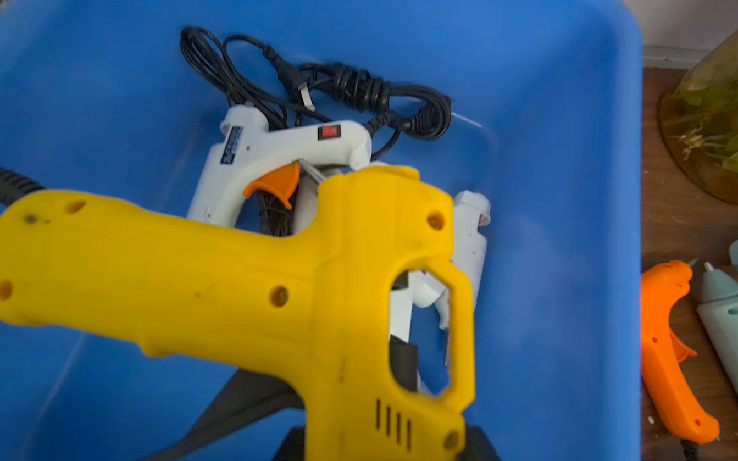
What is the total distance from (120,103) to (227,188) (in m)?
0.07

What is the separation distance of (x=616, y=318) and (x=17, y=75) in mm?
275

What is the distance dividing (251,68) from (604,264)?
287 mm

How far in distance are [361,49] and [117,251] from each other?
265 mm

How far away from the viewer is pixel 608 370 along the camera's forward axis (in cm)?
15.7

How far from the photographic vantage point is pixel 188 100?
0.873 feet

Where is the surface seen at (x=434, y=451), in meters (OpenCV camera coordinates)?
(0.013, 0.040, 0.072)

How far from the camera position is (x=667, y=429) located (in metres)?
0.28

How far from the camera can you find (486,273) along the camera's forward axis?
0.27m

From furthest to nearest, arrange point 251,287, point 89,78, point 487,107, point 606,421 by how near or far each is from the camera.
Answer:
1. point 487,107
2. point 89,78
3. point 606,421
4. point 251,287

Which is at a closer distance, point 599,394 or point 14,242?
point 14,242

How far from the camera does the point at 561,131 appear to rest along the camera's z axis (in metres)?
0.25

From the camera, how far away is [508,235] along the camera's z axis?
266 millimetres

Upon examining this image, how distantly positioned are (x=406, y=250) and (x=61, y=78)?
0.19 metres

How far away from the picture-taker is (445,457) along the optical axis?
0.07 metres

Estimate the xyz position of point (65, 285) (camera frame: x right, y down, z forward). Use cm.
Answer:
(-6.7, 1.1, 8.3)

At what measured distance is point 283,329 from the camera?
8.0 cm

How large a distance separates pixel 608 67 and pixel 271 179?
22.1 centimetres

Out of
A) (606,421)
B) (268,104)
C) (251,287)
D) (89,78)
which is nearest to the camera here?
(251,287)

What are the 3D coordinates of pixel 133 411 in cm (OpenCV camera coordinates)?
(-13.9, 10.0, 22.1)

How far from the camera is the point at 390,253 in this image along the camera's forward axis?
80 mm

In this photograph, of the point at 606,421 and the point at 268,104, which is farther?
the point at 268,104

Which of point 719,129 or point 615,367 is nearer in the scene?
point 615,367
